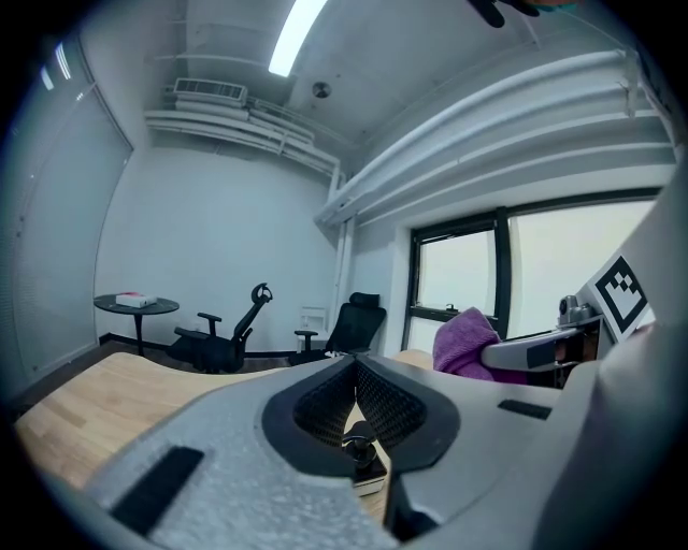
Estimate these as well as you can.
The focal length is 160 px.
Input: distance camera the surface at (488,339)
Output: about 13.2 centimetres
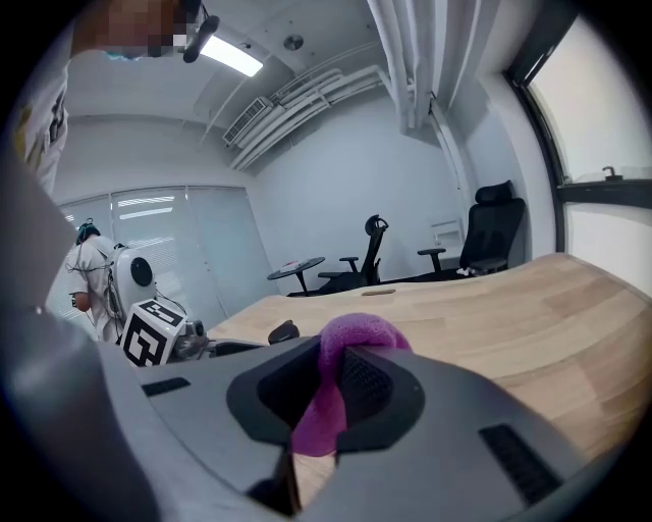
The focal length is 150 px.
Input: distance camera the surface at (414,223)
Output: about 172.7 centimetres
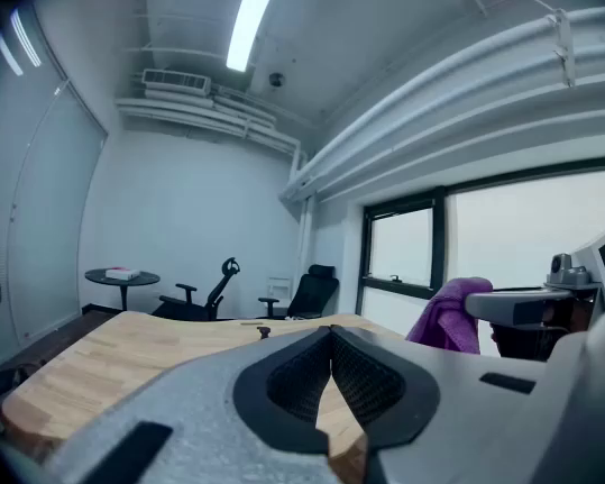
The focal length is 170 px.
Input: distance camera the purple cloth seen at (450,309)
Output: about 13.0 centimetres
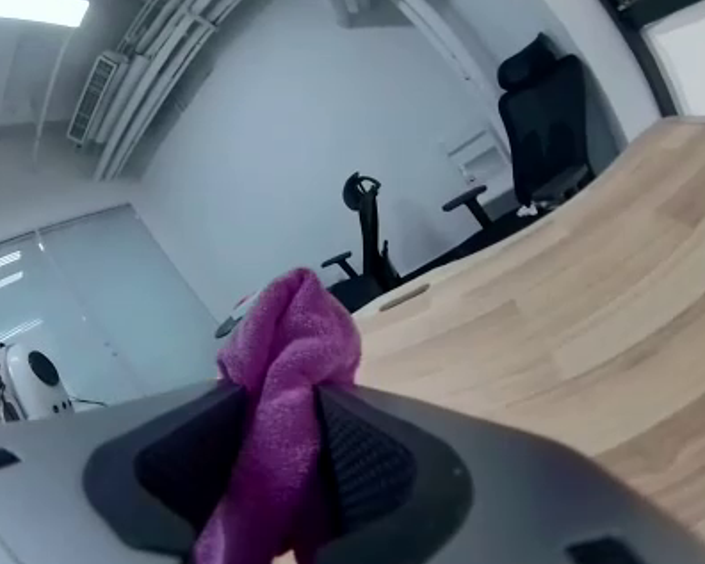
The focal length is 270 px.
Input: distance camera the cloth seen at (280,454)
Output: about 9.0 centimetres
